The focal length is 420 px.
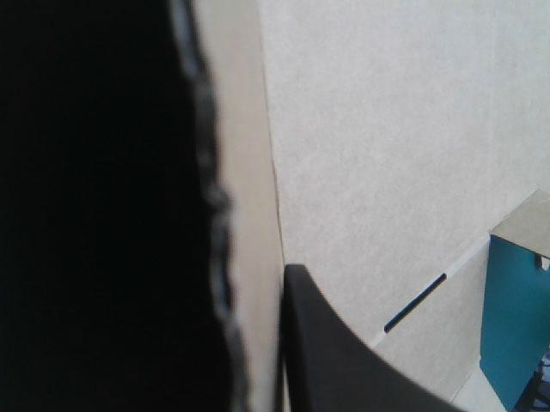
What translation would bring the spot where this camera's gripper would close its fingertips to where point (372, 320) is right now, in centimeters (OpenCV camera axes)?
(4.3, 2.9, 7.0)

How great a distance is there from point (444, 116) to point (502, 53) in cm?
7.1

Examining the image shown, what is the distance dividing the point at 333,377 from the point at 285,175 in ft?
0.263

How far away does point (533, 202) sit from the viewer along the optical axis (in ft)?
1.017

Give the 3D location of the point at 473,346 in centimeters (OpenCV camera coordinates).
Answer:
(13.2, 10.6, 28.2)

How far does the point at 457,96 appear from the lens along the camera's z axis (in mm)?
212

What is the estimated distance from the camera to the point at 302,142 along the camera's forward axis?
0.466 ft

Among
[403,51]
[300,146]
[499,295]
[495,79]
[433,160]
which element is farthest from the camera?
[499,295]

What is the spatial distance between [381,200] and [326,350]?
113 millimetres

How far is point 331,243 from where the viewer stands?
0.161 m

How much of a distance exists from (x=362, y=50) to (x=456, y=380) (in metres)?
0.226

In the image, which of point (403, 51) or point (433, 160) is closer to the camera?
point (403, 51)

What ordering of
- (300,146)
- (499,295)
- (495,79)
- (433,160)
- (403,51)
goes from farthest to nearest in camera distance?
(499,295) > (495,79) > (433,160) > (403,51) > (300,146)

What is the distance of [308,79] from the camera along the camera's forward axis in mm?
139

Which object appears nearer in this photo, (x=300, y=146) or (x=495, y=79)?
(x=300, y=146)

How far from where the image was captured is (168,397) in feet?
0.200

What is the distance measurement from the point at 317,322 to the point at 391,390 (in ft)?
0.081

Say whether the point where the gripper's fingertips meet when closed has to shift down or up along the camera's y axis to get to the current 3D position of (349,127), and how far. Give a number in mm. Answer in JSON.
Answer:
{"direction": "up", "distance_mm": 53}

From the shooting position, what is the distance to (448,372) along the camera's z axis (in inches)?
10.26

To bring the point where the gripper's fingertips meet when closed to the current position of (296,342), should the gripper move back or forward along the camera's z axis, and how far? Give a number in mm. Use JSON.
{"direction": "back", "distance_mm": 39}

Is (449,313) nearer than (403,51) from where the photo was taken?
No

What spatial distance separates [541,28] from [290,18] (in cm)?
23.1

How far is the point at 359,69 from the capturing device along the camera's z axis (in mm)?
156

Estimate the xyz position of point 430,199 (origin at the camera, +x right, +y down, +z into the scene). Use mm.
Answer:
(77, 7, 209)

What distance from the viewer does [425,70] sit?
187mm

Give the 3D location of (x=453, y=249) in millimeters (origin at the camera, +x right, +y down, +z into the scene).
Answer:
(100, 36, 237)

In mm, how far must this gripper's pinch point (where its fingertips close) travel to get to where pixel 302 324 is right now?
36
